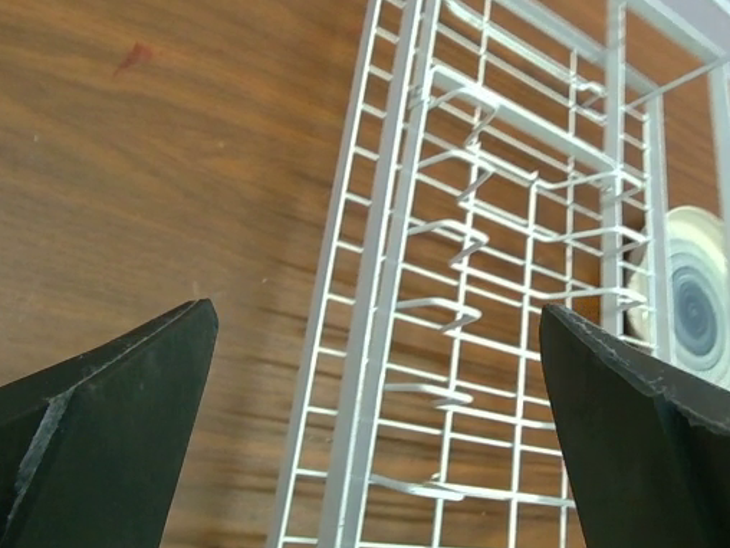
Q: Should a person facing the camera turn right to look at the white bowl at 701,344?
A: No
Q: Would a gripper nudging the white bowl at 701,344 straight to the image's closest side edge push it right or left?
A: Right
